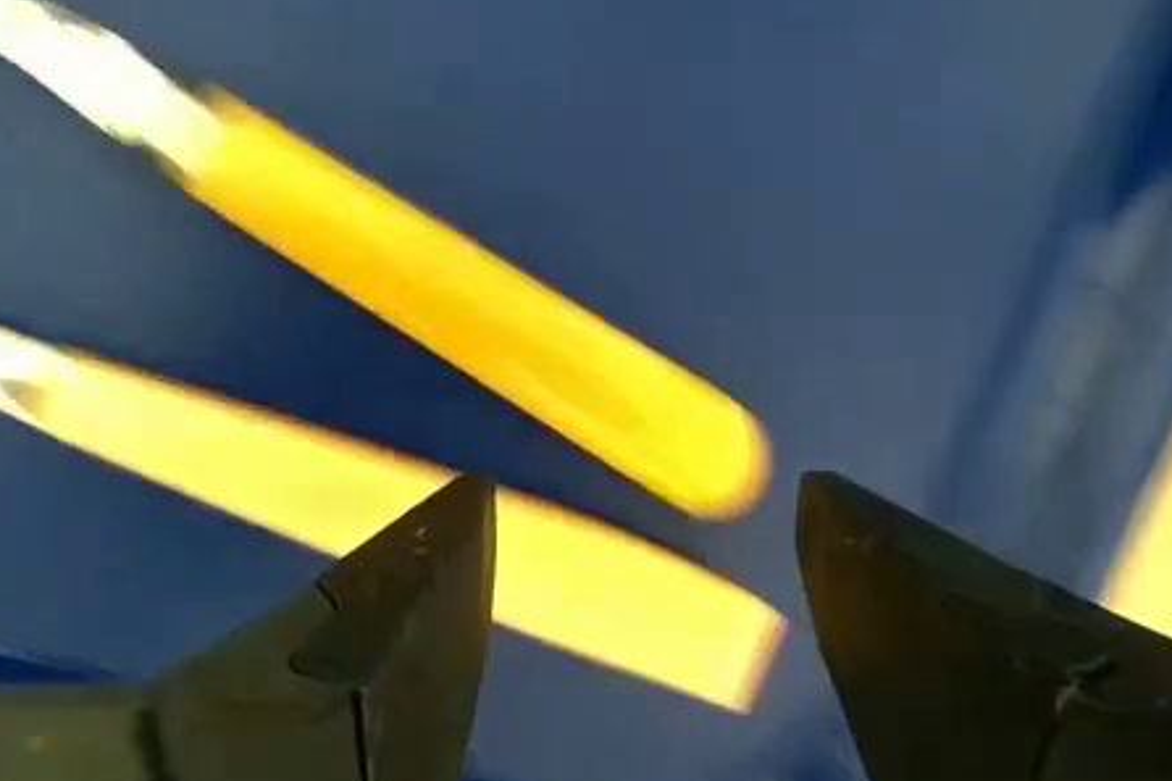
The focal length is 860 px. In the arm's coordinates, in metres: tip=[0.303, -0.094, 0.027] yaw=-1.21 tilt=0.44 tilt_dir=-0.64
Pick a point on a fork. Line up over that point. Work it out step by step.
Fork: pixel (432, 290)
Going straight down, the gripper lands at: (561, 472)
Gap right in the image ≈ -0.021 m
Gap up in the image ≈ 0.029 m
Image right, in the arm's axes = (cos(yaw), sin(yaw)) = (cos(-1.21), sin(-1.21)) = (0.353, -0.936)
Image up, in the arm's axes = (-sin(yaw), cos(yaw)) = (0.936, 0.353)
Move = gap right · image right + gap up · image up = -0.021 · (0.353, -0.936) + 0.029 · (0.936, 0.353) = (0.020, 0.030) m
New position = tip + move = (0.303, -0.094) + (0.020, 0.030) = (0.323, -0.064) m
Length of the move = √(0.020² + 0.030²) = 0.036 m
Lined up before the move (within 0.02 m)? 0.036 ≥ 0.02, so no
